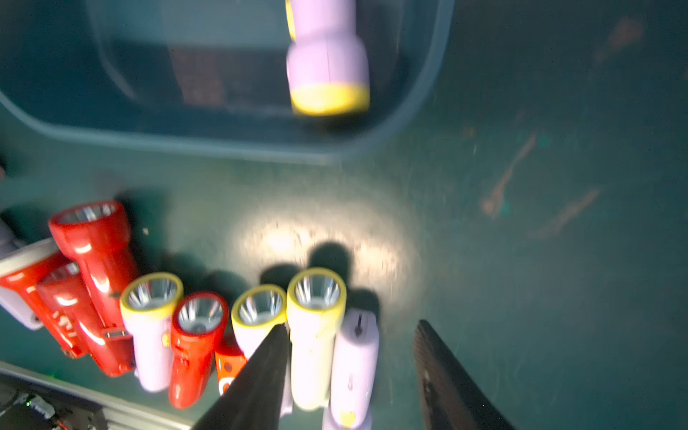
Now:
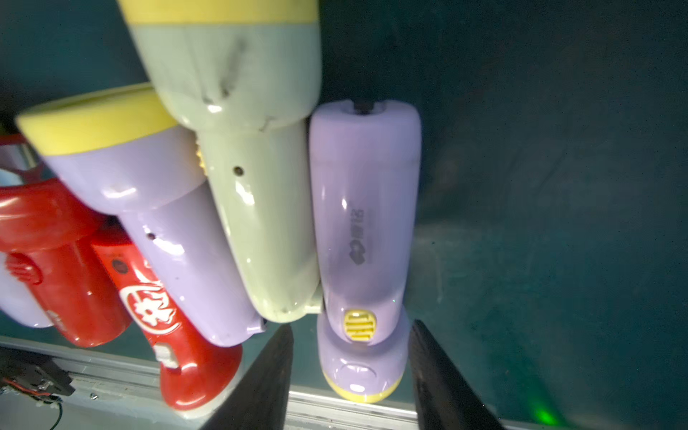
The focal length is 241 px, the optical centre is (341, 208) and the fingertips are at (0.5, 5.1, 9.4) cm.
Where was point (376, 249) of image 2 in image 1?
[357, 387]
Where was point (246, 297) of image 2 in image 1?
[288, 392]
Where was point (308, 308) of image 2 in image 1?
[320, 403]
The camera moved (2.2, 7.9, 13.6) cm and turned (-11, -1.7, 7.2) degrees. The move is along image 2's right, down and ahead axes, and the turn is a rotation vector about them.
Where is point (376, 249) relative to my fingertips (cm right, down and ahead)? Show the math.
In image 1: (357, 387)
Lens distortion: small, but non-square pixels can throw off triangulation
Estimated depth ≈ 7.7 cm
Right of the camera = (x - centre x) · depth / focal length = (376 - 341) · 7.7 / 241 = 1.1 cm
Down from the camera = (y - centre y) · depth / focal length = (249 - 208) · 7.7 / 241 = 1.3 cm
Offset = (right, down, depth) - fingertips = (1.1, 1.3, 7.7) - (0.5, 5.1, 9.4) = (0.6, -3.8, -1.7) cm
If I closed now, would that point be between the fingertips? no
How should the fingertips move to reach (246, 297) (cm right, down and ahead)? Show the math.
In image 1: (288, 392)
Lens distortion: small
Without the rotation = (288, 392) rotated by (11, 1.7, -7.2) degrees = (319, 331)
Disparity in x = 319 - 246 = 73 px
Pixels from centre = 319 - 341 = -22 px
Depth = (focal length · move right - pixels from centre · move ahead) / disparity = (241 · 2.2 - (-22) · 13.6) / 73 = (530.2 - (-299.2)) / 73 = 829.4 / 73 = 11.4 cm
Right of the camera ≈ -4.5 cm
Down from the camera ≈ 3.9 cm
Offset = (right, down, depth) - fingertips = (-4.5, 3.9, 11.4) - (0.5, 5.1, 9.4) = (-5.0, -1.2, 2.0) cm
If I closed now, would that point be between the fingertips? no
